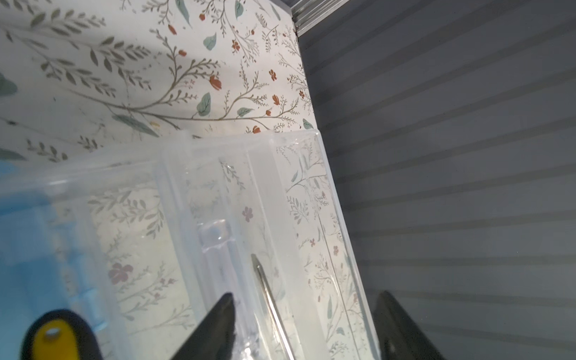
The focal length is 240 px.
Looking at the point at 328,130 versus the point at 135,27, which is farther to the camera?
the point at 328,130

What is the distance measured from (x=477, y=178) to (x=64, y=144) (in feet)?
1.601

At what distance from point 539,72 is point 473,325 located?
0.378 m

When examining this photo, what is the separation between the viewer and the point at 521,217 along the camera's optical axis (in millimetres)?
326

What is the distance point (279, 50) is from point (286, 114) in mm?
111

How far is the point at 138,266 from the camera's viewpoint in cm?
19.7

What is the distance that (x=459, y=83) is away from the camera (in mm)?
354

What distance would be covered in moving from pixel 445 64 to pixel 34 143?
48.7 cm

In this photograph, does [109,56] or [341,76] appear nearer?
[109,56]

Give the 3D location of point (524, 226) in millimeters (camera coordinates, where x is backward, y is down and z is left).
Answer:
(-326, 64, -347)

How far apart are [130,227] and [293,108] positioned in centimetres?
28.4

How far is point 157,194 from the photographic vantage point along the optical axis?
0.709 feet

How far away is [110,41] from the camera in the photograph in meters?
0.210

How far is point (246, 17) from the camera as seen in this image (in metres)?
0.353

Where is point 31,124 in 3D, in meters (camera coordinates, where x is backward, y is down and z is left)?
(-0.167, -0.034, 0.166)

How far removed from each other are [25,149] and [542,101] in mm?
537

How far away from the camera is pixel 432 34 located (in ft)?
1.210

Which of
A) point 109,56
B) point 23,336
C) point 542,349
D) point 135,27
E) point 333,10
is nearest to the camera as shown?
point 23,336

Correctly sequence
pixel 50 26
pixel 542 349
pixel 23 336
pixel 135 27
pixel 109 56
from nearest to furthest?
1. pixel 23 336
2. pixel 50 26
3. pixel 109 56
4. pixel 135 27
5. pixel 542 349

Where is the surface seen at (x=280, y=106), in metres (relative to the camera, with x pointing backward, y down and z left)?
(-0.373, -0.109, 0.010)

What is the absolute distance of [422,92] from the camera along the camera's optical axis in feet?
1.274

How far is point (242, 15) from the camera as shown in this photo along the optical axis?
0.347 m

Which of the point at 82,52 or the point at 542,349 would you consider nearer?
the point at 82,52
